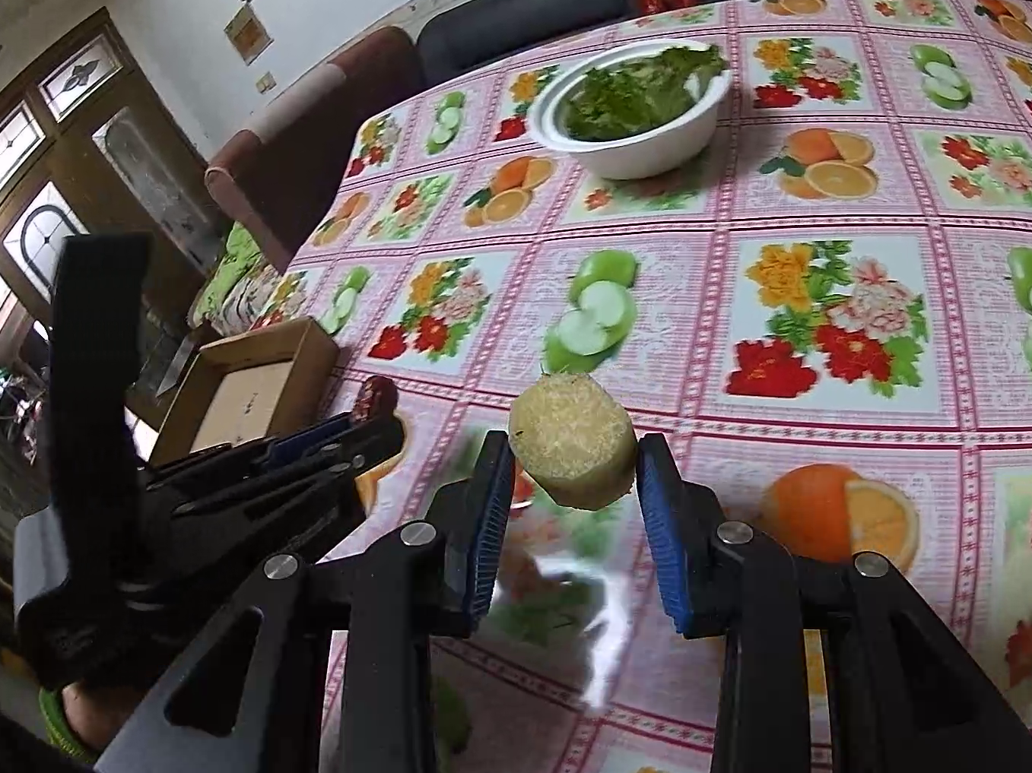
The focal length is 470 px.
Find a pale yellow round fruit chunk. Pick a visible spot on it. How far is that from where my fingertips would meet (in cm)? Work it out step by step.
Where the fingertips would meet: pixel (576, 453), depth ~ 12.9 cm
Pale yellow round fruit chunk: pixel (570, 448), depth ~ 10.7 cm
Forward = object depth - fingertip depth = 10.7 - 12.9 = -2.2 cm
Right of the fingertips ~ -0.1 cm
Down from the fingertips ~ -0.7 cm
Total distance = sqrt(forward**2 + right**2 + down**2) = sqrt((-2.2)**2 + (-0.1)**2 + (-0.7)**2) = 2.3 cm
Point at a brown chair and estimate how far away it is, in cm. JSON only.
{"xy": [309, 121], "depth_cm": 125.0}
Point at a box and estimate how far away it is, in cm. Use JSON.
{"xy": [255, 388], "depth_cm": 34.5}
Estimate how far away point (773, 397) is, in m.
0.18
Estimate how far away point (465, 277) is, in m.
0.32
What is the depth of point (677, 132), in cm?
26.1
